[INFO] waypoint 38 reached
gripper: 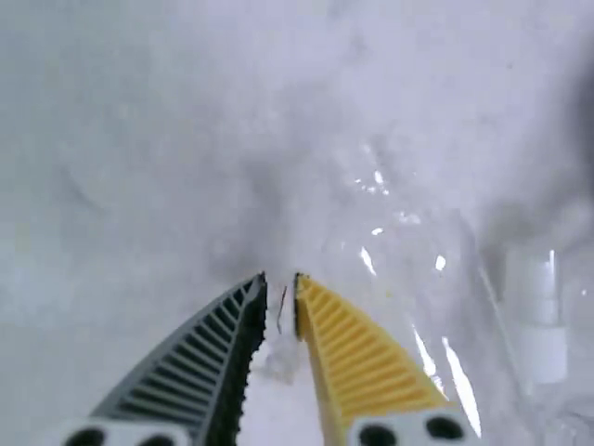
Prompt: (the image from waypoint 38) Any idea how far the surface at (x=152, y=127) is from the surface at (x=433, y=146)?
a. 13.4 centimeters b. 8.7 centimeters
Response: b

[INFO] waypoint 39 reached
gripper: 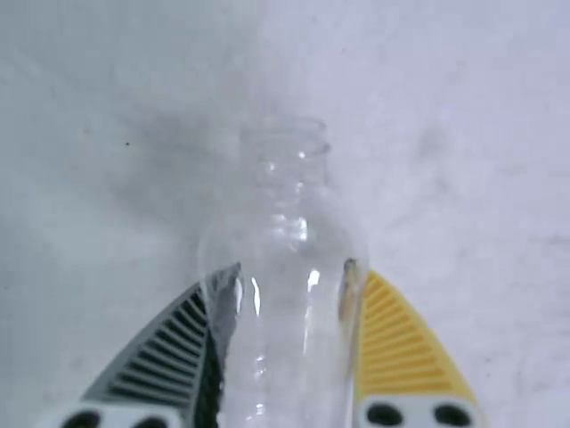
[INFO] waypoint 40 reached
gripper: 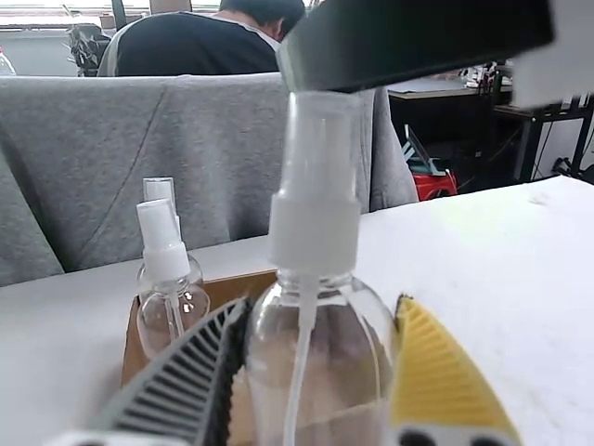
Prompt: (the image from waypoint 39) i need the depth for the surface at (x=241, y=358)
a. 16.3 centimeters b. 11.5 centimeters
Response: b

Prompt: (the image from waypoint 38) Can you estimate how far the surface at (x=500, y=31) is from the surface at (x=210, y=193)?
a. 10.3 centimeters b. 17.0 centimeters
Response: a

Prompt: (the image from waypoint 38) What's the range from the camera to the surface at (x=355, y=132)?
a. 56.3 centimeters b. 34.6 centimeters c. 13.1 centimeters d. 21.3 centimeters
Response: c

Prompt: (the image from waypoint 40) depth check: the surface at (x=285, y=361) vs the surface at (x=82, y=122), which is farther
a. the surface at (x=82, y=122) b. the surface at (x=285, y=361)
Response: a

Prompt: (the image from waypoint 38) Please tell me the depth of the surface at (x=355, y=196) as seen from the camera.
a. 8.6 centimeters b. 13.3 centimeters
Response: b

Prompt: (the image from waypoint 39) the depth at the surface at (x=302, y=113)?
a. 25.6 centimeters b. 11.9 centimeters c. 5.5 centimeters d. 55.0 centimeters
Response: b

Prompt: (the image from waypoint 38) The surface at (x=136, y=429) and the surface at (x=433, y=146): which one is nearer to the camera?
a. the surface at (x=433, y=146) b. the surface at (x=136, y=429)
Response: b

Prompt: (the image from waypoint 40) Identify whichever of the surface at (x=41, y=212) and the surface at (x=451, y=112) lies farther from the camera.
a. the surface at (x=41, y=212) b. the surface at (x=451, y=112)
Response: b

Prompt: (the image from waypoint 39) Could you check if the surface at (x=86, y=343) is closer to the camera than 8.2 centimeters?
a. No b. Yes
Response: a

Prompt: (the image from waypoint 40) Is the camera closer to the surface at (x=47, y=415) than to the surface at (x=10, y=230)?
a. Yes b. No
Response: a

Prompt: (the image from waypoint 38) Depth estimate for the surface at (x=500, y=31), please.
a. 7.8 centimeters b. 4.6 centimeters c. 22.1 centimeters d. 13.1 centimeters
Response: d

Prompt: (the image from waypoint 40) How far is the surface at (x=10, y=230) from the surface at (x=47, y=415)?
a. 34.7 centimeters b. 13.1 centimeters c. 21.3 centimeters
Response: c

